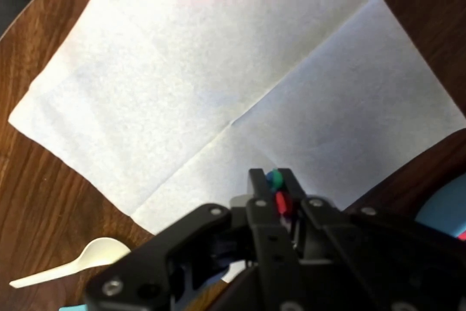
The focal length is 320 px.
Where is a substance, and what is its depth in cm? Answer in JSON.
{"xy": [276, 181], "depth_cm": 16.4}
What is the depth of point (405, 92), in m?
0.217
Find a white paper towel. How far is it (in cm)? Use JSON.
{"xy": [140, 90], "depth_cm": 22.6}
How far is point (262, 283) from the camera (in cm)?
7.7
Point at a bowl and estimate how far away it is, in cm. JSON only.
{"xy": [447, 207], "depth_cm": 21.4}
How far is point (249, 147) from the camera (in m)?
0.242
